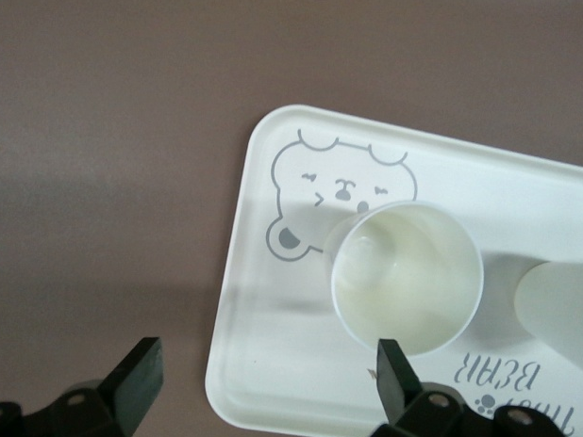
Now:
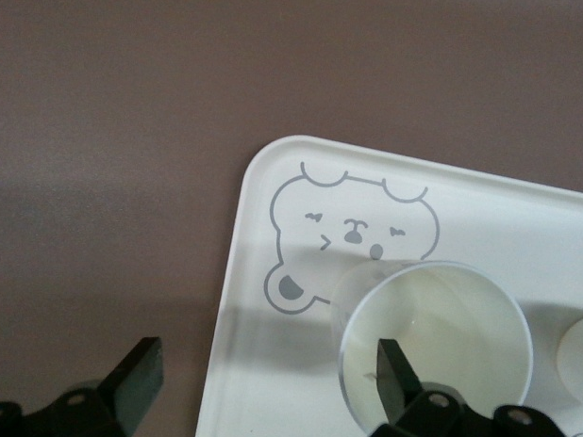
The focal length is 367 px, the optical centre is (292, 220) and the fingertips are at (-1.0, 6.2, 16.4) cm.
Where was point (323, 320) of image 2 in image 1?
[317, 266]
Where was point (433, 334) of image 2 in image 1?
[409, 276]
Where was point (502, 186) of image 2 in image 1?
[472, 151]
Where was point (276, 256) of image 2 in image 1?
[277, 211]
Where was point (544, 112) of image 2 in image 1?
[512, 87]
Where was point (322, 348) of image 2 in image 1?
[316, 291]
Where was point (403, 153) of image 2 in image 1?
[387, 122]
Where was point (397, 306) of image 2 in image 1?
[380, 254]
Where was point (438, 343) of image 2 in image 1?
[413, 282]
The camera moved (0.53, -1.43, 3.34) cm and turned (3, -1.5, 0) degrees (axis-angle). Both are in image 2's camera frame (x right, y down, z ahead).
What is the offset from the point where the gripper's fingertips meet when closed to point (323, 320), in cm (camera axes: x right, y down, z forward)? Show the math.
Same point in image 1: (317, 266)
Lens distortion: small
With the camera's turn undone = (317, 266) rotated by (-3, 1.5, 0) degrees = (327, 286)
Disparity in y = 286 - 320 = -34 px
Pixels from centre = 286 - 220 = 66 px
Depth = (focal length * move down - pixels from centre * move ahead) / disparity = (367 * (-1.43) - 66 * 3.34) / (-34) = (-524.81 - 220.44) / (-34) = -745.25 / (-34) = 21.9 cm
Right of the camera = (x - centre x) * depth / focal length = (323 - 292) * 21.9 / 367 = 1.8 cm
Down from the camera = (y - centre y) * depth / focal length = (320 - 220) * 21.9 / 367 = 6.0 cm
Offset = (right, down, depth) - fingertips = (1.8, 6.0, 21.9) - (-1.0, 6.2, 16.4) = (2.8, -0.2, 5.5) cm
Between the fingers? no
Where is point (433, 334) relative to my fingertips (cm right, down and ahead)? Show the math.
Same point in image 1: (409, 276)
Lens distortion: small
With the camera's turn undone = (409, 276) rotated by (-3, 1.5, 0) degrees = (421, 296)
Disparity in y = 296 - 334 = -38 px
Pixels from centre = 296 - 220 = 76 px
Depth = (focal length * move down - pixels from centre * move ahead) / disparity = (367 * (-1.43) - 76 * 3.34) / (-38) = (-524.81 - 253.84) / (-38) = -778.65 / (-38) = 20.5 cm
Right of the camera = (x - centre x) * depth / focal length = (433 - 292) * 20.5 / 367 = 7.9 cm
Down from the camera = (y - centre y) * depth / focal length = (334 - 220) * 20.5 / 367 = 6.4 cm
Offset = (right, down, depth) - fingertips = (7.9, 6.4, 20.5) - (-1.0, 6.2, 16.4) = (8.9, 0.2, 4.1) cm
Between the fingers? no
